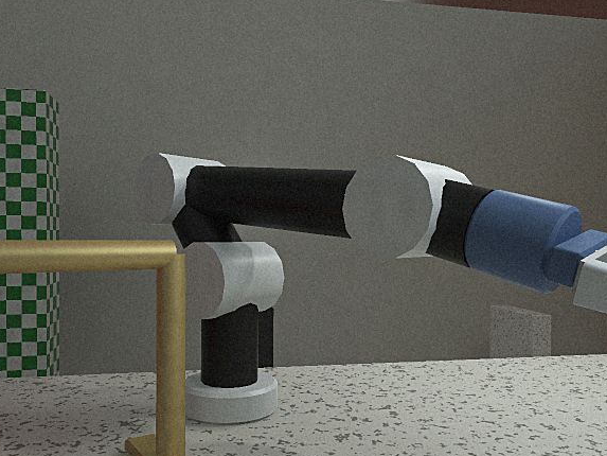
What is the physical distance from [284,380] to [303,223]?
31.6 centimetres

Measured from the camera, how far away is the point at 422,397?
26.96 inches

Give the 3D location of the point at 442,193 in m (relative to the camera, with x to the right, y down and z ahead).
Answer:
(0.114, -0.028, 0.440)

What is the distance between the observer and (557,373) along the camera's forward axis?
0.813 metres

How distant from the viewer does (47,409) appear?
612 millimetres

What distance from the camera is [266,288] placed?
2.017 ft

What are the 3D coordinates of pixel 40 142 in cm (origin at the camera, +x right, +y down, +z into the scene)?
(-103.6, -33.6, 208.2)

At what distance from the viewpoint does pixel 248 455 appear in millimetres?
494

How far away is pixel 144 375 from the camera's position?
0.766m

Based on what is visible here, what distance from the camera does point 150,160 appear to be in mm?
653

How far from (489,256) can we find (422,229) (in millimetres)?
55

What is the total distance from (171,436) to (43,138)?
196.2 centimetres

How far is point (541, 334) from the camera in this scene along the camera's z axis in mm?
2474

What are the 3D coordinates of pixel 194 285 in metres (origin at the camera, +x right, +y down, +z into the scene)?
(-0.123, 0.065, 0.596)

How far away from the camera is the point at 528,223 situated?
0.388m

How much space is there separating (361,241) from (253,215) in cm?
15.3
